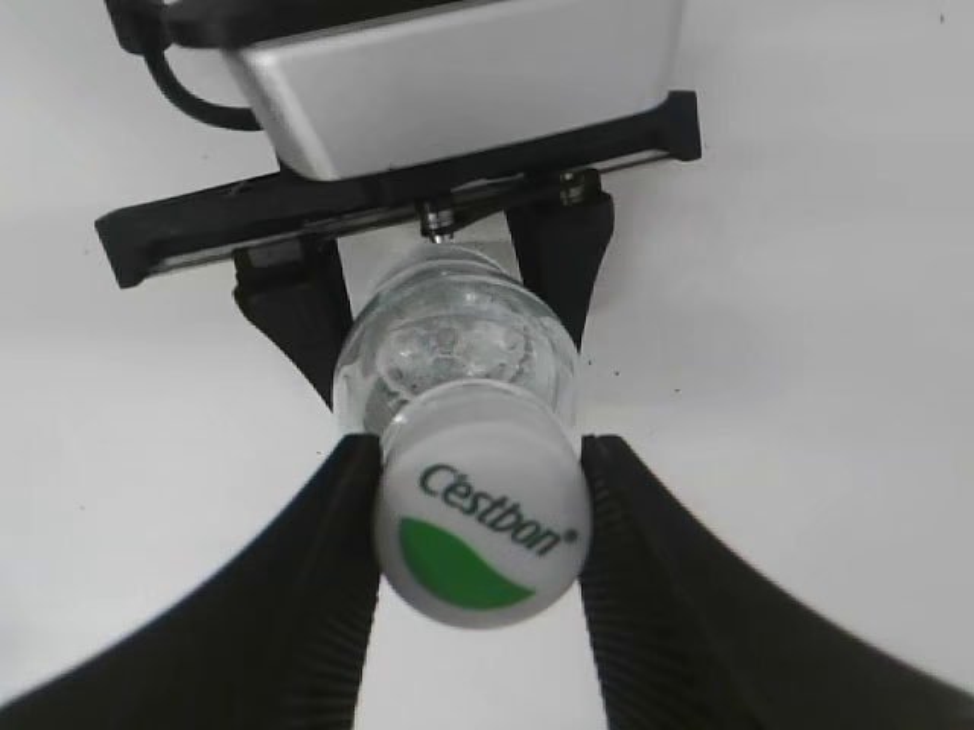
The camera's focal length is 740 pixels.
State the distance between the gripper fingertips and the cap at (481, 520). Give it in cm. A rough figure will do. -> 2 centimeters.
